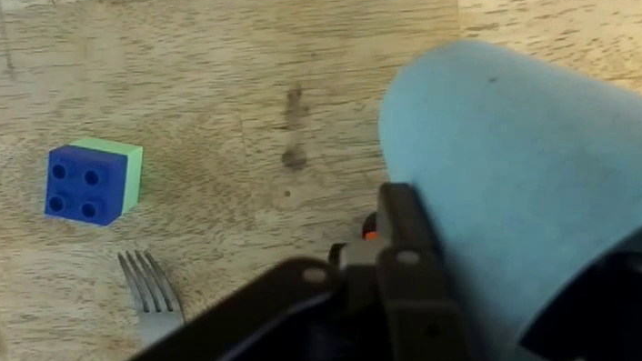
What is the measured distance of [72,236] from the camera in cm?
35.8

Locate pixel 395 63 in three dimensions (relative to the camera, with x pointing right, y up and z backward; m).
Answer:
(0.036, 0.057, -0.320)

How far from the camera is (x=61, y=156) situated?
30.6 cm

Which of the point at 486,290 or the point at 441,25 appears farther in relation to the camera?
the point at 441,25

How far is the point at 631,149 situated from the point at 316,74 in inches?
8.60

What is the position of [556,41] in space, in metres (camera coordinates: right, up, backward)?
(0.110, 0.065, -0.311)

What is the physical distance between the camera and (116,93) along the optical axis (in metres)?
0.336

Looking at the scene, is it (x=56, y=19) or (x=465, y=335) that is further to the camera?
(x=56, y=19)

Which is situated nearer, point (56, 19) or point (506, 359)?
point (506, 359)

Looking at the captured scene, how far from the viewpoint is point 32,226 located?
0.360m

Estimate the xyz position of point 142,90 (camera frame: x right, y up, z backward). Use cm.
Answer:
(-9.1, 4.6, -33.4)

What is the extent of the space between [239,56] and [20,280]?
7.00 inches

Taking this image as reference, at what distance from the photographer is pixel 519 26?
0.311 m

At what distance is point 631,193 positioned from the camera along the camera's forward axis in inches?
4.24

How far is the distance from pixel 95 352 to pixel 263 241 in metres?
0.120

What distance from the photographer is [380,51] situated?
12.55 inches

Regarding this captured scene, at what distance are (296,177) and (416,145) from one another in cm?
16.9

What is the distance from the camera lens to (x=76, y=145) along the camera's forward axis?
335 mm

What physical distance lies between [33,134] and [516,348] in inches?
12.05

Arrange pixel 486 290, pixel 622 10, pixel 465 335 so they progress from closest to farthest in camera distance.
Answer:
pixel 465 335 → pixel 486 290 → pixel 622 10

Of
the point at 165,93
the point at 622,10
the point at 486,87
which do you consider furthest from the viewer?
the point at 165,93

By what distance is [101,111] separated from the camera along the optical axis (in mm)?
339

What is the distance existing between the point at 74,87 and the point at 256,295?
26.0cm
